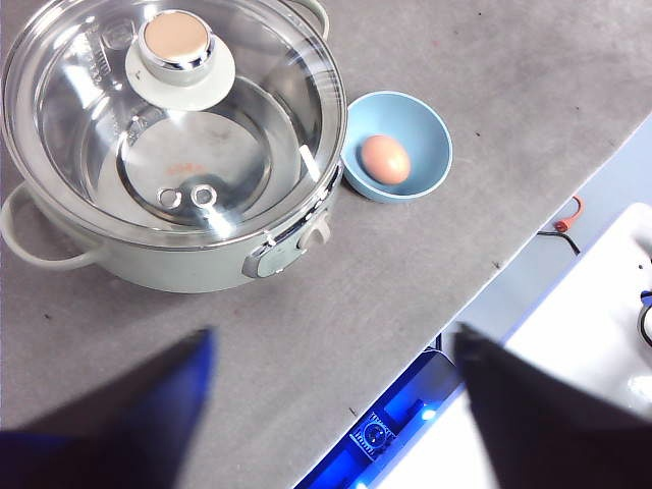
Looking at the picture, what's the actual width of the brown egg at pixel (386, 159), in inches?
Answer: 1.9 in
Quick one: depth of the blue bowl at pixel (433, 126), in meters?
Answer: 0.474 m
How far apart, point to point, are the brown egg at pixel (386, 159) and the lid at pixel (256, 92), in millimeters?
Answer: 147 mm
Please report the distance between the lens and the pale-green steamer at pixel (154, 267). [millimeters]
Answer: 337 mm
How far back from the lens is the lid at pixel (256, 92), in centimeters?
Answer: 45.6 cm
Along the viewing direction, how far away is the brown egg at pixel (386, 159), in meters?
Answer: 0.480 m
